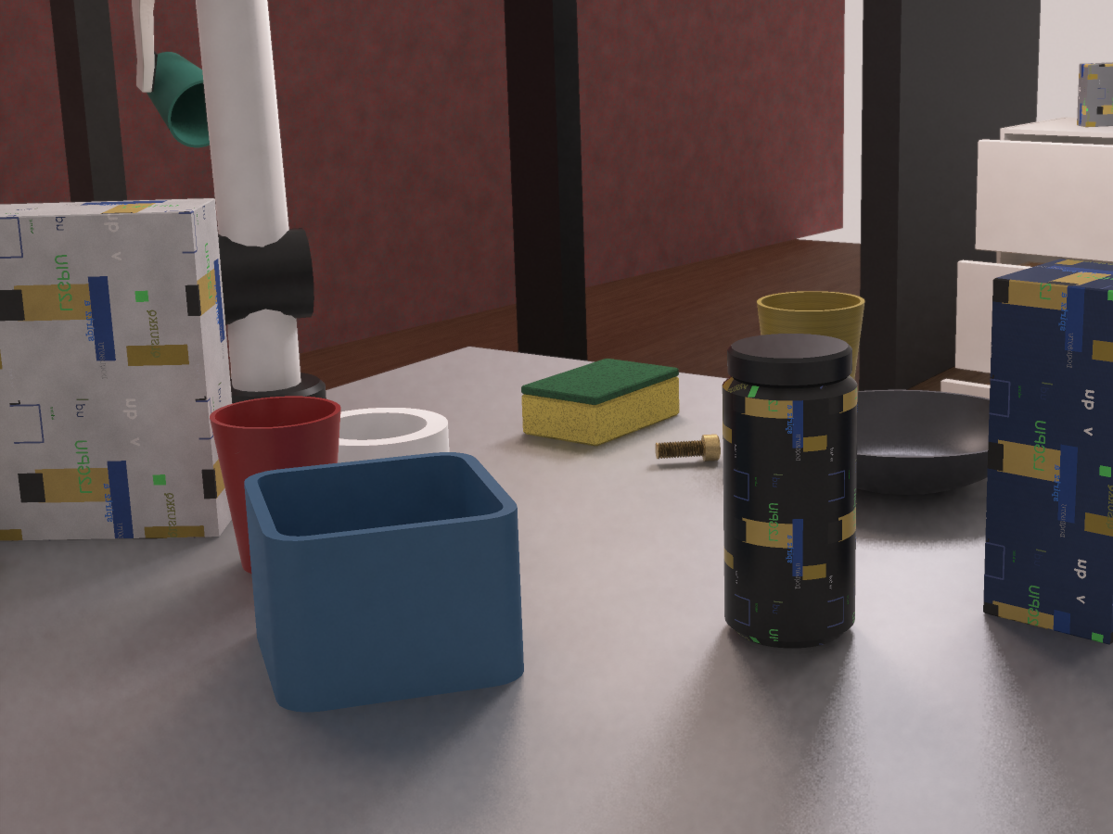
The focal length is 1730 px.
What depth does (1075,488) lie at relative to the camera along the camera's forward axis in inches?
33.77

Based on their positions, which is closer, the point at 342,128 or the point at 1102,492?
the point at 1102,492

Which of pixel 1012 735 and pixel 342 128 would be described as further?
pixel 342 128

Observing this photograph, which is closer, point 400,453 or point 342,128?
point 400,453

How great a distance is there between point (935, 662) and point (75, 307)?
0.548 metres

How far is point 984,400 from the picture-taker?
3.909ft

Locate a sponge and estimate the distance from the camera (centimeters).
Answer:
(600, 401), 124.6 centimeters

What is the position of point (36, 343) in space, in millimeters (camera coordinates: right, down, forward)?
(-316, -45, 1050)

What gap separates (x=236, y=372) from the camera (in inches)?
51.56

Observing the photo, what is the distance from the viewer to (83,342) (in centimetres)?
104.9

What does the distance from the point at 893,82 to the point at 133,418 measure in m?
2.888

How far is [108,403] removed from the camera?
1.058 m

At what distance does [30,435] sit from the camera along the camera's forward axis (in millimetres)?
1066

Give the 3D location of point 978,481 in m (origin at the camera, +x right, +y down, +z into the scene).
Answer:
(0.269, 0.041, 1.104)

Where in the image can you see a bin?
(384, 581)

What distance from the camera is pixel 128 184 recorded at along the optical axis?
404.9 centimetres

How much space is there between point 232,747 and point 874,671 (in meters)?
0.308

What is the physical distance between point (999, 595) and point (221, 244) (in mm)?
649

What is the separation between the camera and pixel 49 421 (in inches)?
41.84
